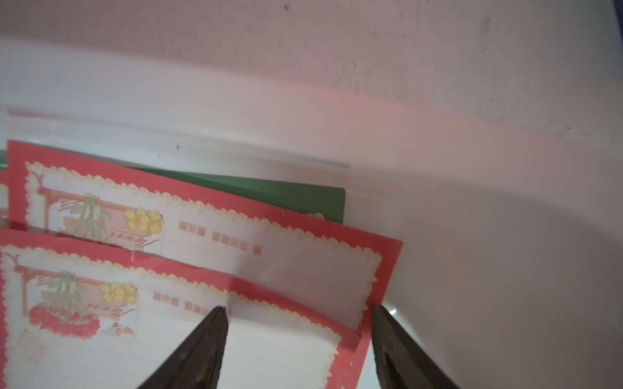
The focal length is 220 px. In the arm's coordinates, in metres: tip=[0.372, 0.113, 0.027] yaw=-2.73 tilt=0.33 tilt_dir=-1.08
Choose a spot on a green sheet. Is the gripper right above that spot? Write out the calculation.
Green sheet: at (286, 195)
Going straight down, the gripper lands at: (303, 304)
Offset right in the picture ≈ -0.008 m
Offset up in the picture ≈ 0.049 m
Picture right, in the arm's axes = (cos(yaw), sin(yaw)) = (cos(-2.73), sin(-2.73)) = (-0.916, -0.400)
Picture up, in the arm's axes = (-sin(yaw), cos(yaw)) = (0.400, -0.916)
Move = offset right × picture right + offset up × picture up = -0.008 × (-0.916, -0.400) + 0.049 × (0.400, -0.916) = (0.027, -0.042) m
Target = tip + move = (0.372, 0.113) + (0.027, -0.042) = (0.399, 0.071) m
Distance to move = √(0.027² + (-0.042)²) = 0.050 m
Lined up (within 0.02 m)? 0.050 ≥ 0.02, so no
